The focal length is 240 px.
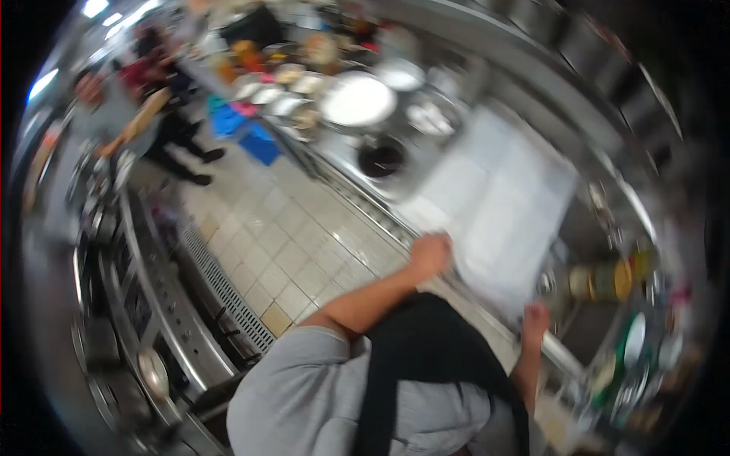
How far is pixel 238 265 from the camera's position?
1.555 m

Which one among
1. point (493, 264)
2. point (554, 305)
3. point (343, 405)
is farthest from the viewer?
point (554, 305)

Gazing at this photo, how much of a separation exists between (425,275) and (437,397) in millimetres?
326

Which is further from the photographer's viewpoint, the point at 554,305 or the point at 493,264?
the point at 554,305

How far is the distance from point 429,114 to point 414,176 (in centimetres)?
20.4

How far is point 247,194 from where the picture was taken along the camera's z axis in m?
1.582

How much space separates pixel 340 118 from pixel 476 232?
46.7 cm

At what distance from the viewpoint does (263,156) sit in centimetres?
153.8

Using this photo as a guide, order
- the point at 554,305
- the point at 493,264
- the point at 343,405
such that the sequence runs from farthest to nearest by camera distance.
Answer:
the point at 554,305 → the point at 493,264 → the point at 343,405

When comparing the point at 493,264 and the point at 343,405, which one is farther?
the point at 493,264

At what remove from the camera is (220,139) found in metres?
1.211

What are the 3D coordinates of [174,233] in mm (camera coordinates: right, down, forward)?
(-1932, 42, 1795)

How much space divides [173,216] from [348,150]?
2268 millimetres

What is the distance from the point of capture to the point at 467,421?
0.494 ft

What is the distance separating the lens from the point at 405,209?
0.648 meters

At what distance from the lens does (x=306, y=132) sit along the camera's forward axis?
2.557 feet

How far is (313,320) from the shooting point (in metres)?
0.378

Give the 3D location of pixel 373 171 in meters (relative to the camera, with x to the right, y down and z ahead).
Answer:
(0.031, -0.213, 0.855)

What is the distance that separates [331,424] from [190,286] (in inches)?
68.33

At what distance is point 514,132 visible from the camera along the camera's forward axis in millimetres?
593

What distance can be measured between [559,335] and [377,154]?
113.9cm

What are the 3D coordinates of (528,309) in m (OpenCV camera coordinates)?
(0.426, 0.212, 0.476)
